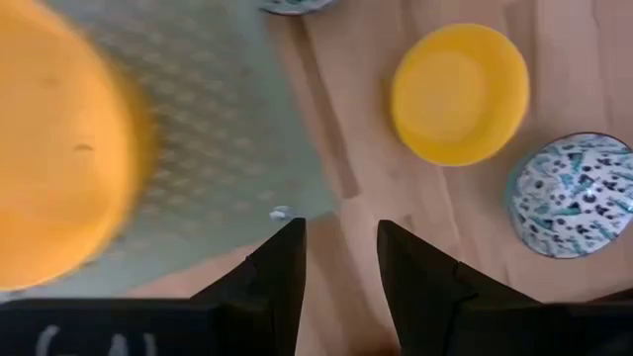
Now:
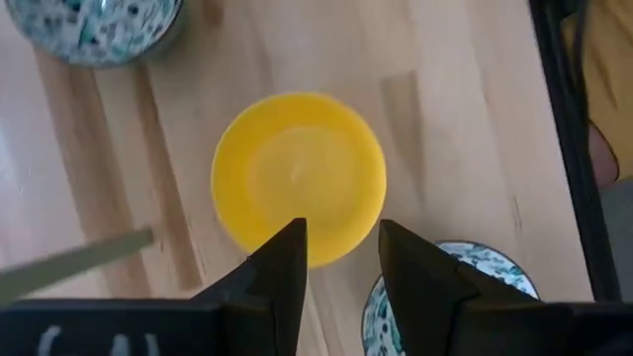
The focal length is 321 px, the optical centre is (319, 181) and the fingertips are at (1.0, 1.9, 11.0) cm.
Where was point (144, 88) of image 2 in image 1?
[301, 31]
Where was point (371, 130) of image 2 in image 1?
[517, 50]
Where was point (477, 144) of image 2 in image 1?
[585, 56]
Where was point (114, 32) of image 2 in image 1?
out of view
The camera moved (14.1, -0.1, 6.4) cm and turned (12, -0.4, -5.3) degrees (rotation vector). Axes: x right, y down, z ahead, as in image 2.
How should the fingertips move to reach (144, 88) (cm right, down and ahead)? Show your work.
Match in image 1: (301, 31)
Lens distortion: small
With the camera's turn undone = (301, 31) rotated by (-12, 0.4, 5.3) degrees = (314, 106)
Shift in x = 314 - 144 = 170 px
Pixels from centre = 314 - 319 = -5 px
Depth = (focal length * move right - pixels from centre * move ahead) / shift = (321 * 14.1 - (-5) * 6.4) / 170 = (4526.1 - (-32)) / 170 = 4558.1 / 170 = 26.8 cm
Right of the camera = (x - centre x) * depth / focal length = (144 - 319) * 26.8 / 321 = -14.6 cm
Down from the camera = (y - centre y) * depth / focal length = (88 - 181) * 26.8 / 321 = -7.8 cm
From the fingertips = (right, down, depth) - fingertips = (-14.6, -7.8, 26.8) - (1.0, 1.9, 11.0) = (-15.6, -9.7, 15.8) cm
Is that point where the fingertips would close? no
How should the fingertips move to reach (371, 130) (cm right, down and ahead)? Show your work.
Match in image 1: (517, 50)
Lens distortion: small
With the camera's turn undone = (517, 50) rotated by (-12, 0.4, 5.3) degrees = (517, 140)
Shift in x = 517 - 371 = 146 px
Pixels from centre = 517 - 319 = 198 px
Depth = (focal length * move right - pixels from centre * move ahead) / shift = (321 * 14.1 - 198 * 6.4) / 146 = (4526.1 - 1267.2) / 146 = 3258.9 / 146 = 22.3 cm
Right of the camera = (x - centre x) * depth / focal length = (371 - 319) * 22.3 / 321 = 3.6 cm
Down from the camera = (y - centre y) * depth / focal length = (130 - 181) * 22.3 / 321 = -3.5 cm
From the fingertips = (right, down, depth) - fingertips = (3.6, -3.5, 22.3) - (1.0, 1.9, 11.0) = (2.6, -5.4, 11.3) cm
Is that point where the fingertips would close? no
